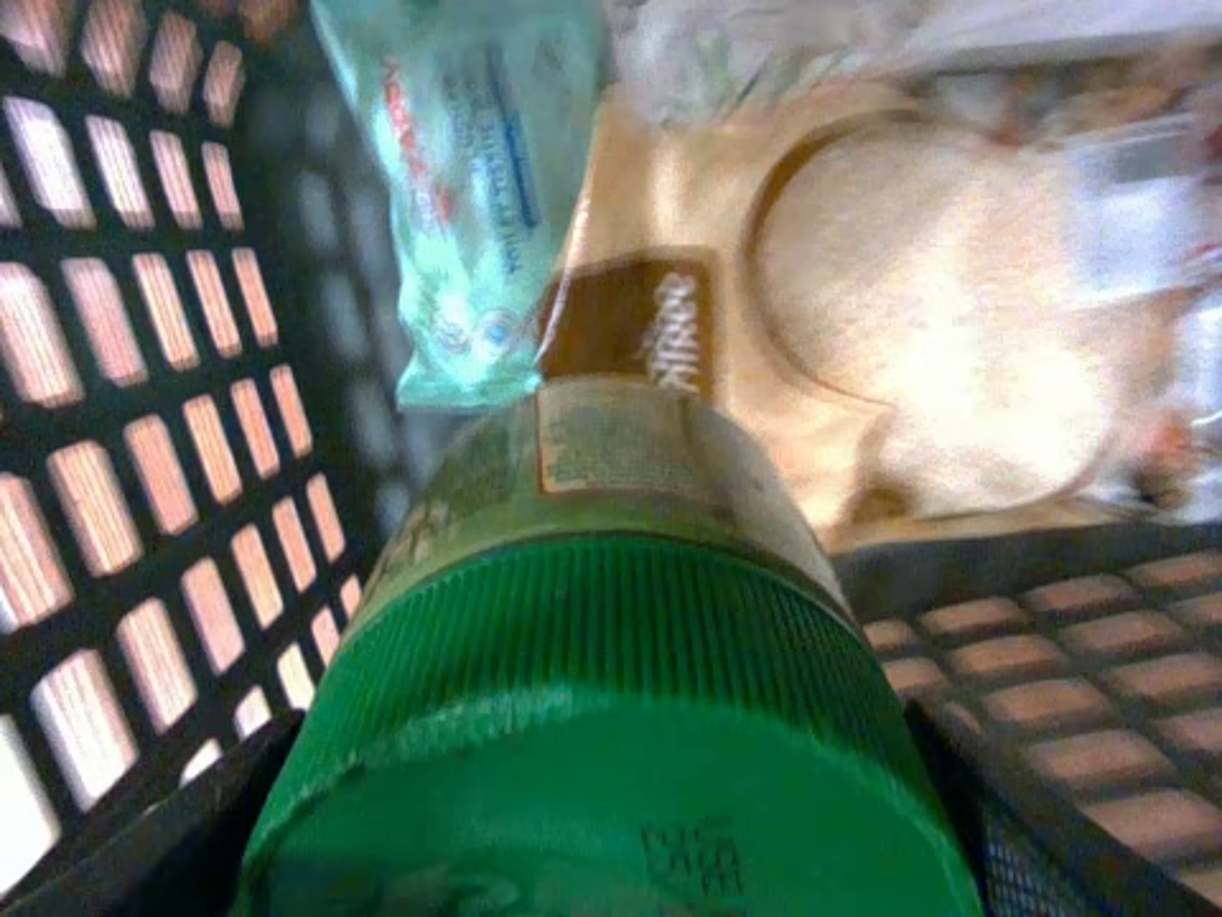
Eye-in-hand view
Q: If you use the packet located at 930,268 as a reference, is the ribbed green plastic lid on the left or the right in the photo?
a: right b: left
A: b
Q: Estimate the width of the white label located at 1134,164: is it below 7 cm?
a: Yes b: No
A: a
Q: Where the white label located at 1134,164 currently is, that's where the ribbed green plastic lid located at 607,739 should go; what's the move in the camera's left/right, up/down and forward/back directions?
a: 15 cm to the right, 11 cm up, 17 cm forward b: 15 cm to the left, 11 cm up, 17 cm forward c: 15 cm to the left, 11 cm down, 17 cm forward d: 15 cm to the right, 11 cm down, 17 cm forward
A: a
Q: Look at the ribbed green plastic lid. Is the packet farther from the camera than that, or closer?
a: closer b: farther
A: b
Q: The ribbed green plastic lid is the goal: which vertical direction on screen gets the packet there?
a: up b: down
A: b
